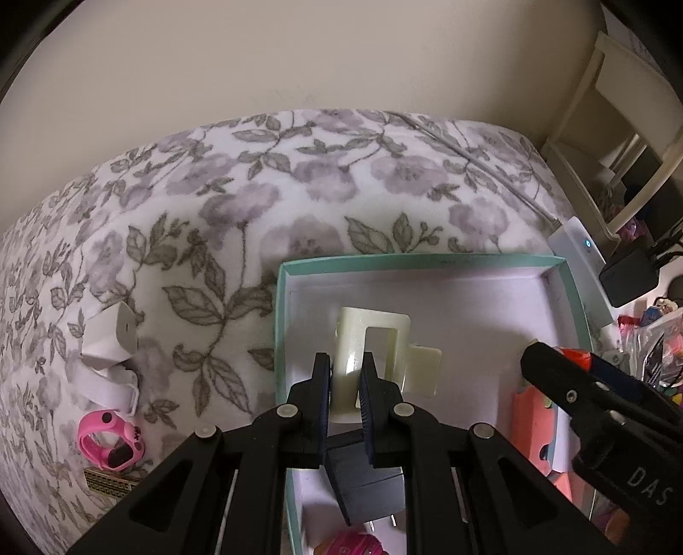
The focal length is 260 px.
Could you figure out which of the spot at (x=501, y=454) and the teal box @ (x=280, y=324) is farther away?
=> The teal box @ (x=280, y=324).
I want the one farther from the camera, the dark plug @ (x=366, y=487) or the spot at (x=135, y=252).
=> The spot at (x=135, y=252).
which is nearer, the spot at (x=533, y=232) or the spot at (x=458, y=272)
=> The spot at (x=458, y=272).
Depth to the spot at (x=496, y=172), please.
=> 0.228 m.
